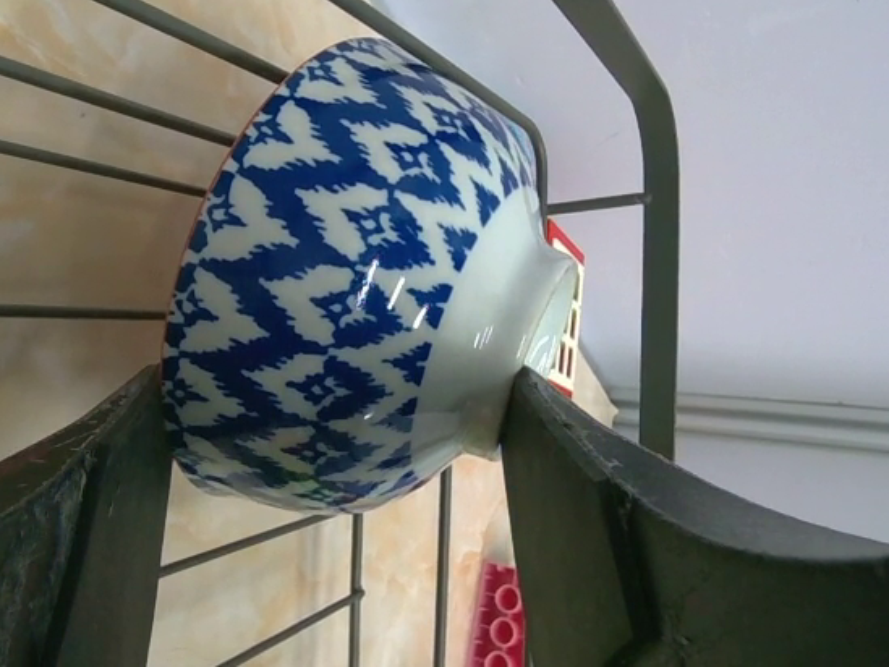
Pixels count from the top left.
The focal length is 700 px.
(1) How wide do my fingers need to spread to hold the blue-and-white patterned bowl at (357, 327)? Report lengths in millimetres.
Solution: Looks like 67 millimetres.
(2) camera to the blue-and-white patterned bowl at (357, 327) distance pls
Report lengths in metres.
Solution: 0.114 metres.
